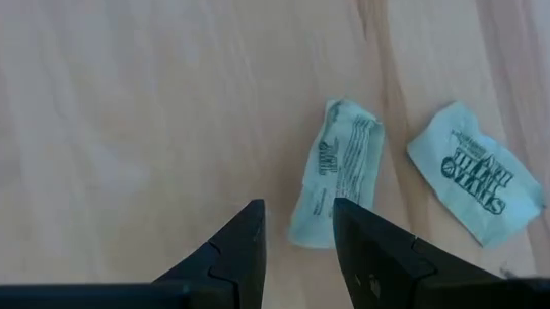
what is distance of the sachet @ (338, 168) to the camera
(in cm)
Around 12.6cm.

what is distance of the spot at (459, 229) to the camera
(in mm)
The depth is 134mm.

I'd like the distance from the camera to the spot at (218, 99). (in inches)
Estimated at 5.1in.

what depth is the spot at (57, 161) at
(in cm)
The depth is 12.5cm.

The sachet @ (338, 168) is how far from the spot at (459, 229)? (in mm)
My estimate is 57mm.

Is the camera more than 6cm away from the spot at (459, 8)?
Yes.

